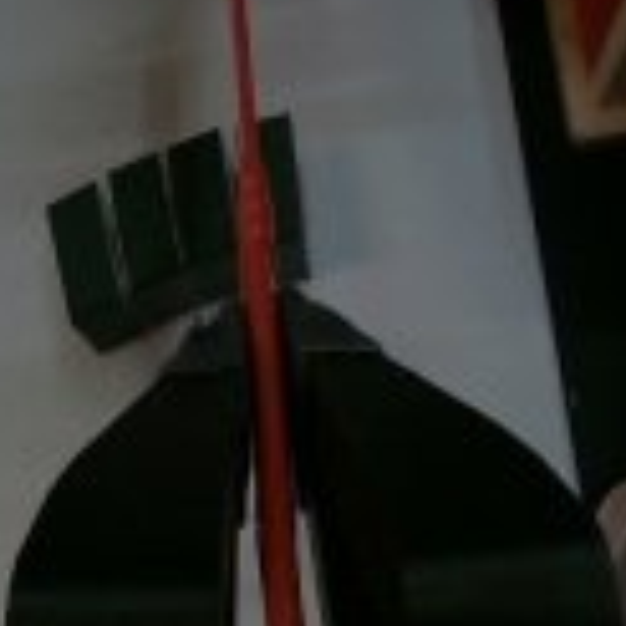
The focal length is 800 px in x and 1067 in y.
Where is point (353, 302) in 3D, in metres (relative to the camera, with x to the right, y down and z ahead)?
(0.015, -0.003, 0.305)

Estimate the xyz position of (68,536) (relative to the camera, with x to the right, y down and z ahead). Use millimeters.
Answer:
(-23, 16, 73)

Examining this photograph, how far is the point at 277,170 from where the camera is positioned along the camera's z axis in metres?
0.272

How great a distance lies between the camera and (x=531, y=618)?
7.5 centimetres

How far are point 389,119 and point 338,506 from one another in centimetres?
23.8

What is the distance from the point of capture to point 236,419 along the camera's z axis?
0.097 m

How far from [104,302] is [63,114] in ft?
0.290

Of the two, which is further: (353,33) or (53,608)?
(353,33)

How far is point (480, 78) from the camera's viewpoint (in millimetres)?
322

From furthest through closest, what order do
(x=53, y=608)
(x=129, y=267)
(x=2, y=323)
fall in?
(x=2, y=323)
(x=129, y=267)
(x=53, y=608)

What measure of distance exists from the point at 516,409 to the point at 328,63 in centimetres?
12.6

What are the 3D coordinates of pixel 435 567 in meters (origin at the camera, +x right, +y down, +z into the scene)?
(0.011, 0.017, 0.075)

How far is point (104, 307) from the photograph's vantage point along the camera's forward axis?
27.7 centimetres

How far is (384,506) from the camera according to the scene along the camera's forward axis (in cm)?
8.1

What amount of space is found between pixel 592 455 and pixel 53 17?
0.257 m

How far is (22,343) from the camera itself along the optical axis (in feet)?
1.013

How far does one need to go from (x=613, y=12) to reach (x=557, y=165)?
48mm

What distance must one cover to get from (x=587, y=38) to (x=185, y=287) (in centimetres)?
16.7

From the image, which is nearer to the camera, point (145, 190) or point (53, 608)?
point (53, 608)

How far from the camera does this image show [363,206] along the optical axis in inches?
12.33

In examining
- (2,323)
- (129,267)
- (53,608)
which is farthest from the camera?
(2,323)

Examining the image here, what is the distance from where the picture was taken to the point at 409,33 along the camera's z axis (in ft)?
1.078
